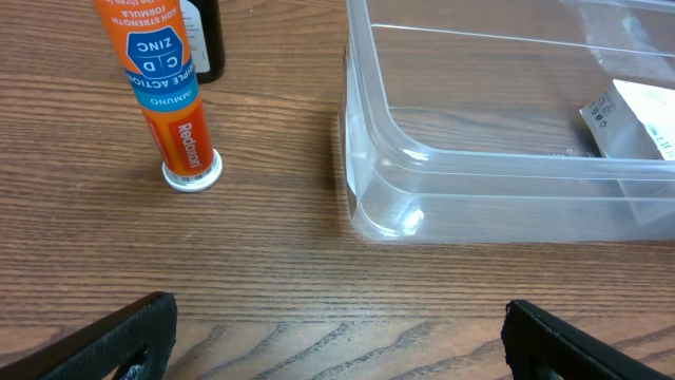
Query: Compute the left/right, up/down and forward/back components of the move to the dark bottle, in the hand frame. (Unit: centimetres) Answer in a sentence.
Result: The fingertips need to go 8.4 cm to the left, 6.9 cm up and 16.7 cm forward.
Query: Is the orange tube positioned to the left or right of the gripper in this frame? Tell me briefly.
Result: My answer: left.
Query: Is the orange tube beyond where the jaws end up after a 2 cm advance along their pointing direction?
Result: Yes.
Query: In the wrist-mounted camera's picture, how far above or below the tool's aim does the orange tube appear (centimetres)? Tell me briefly.
Result: 7.2 cm up in the tool frame.
